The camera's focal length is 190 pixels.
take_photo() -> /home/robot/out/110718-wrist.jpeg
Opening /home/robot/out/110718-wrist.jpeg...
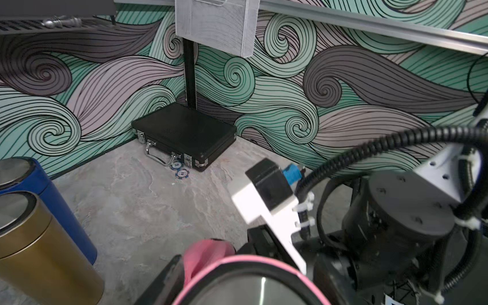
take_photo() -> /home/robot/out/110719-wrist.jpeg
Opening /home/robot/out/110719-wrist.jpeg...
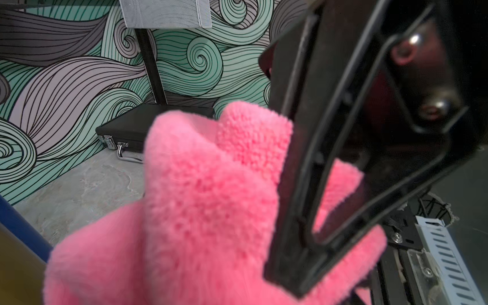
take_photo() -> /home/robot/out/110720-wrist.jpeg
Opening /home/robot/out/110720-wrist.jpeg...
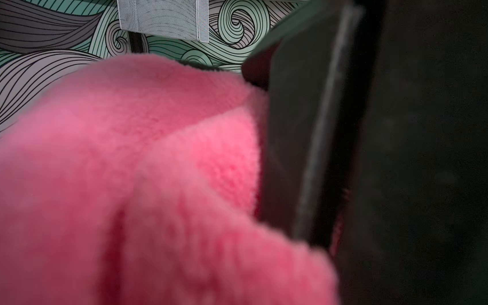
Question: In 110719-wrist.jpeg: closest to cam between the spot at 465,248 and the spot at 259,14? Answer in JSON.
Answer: {"result": "spot at 465,248"}

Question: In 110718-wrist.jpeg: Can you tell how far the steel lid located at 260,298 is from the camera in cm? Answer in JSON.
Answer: {"result_cm": 7.3}

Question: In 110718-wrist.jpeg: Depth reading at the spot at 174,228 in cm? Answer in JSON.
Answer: {"result_cm": 45.1}

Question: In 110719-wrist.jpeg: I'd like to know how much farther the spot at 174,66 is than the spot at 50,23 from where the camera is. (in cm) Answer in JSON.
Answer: {"result_cm": 25.3}

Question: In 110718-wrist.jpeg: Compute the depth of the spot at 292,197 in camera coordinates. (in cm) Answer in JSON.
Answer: {"result_cm": 16.1}

